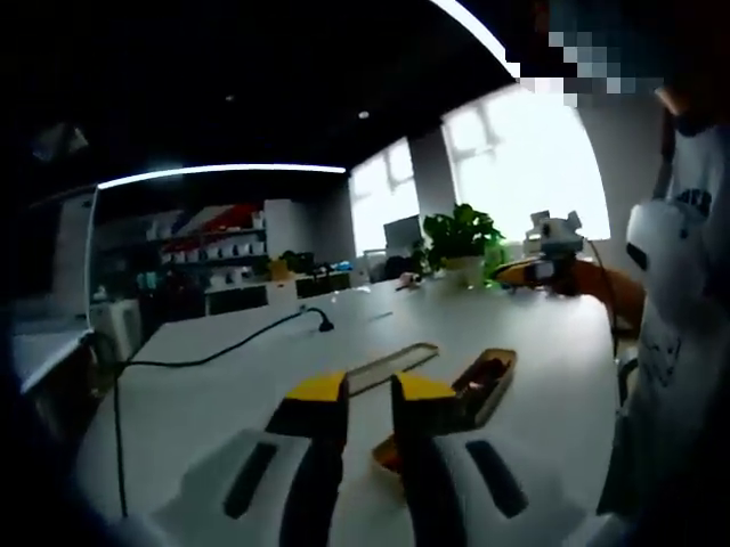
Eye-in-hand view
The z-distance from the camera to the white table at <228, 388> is 0.28 m.
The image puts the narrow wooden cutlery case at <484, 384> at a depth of 0.22 m.
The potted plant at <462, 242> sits 0.97 m from the camera.
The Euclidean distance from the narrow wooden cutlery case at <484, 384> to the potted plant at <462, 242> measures 0.84 m.
